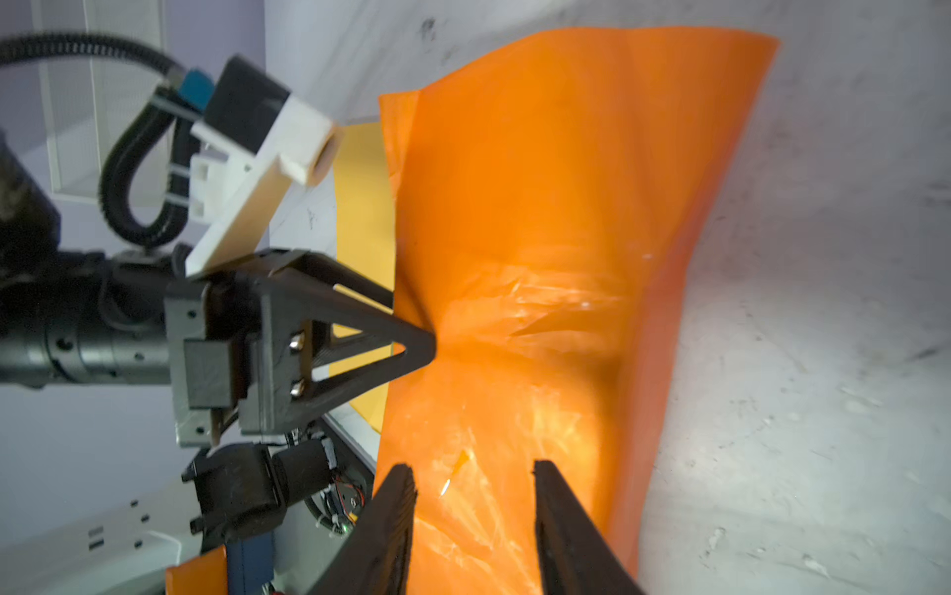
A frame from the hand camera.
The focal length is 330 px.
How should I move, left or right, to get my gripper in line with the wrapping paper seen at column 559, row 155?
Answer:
right
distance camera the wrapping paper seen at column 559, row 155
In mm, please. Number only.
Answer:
119
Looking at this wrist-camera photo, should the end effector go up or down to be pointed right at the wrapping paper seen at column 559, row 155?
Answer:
up
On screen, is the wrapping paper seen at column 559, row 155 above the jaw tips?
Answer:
yes
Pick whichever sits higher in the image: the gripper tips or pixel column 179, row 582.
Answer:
the gripper tips
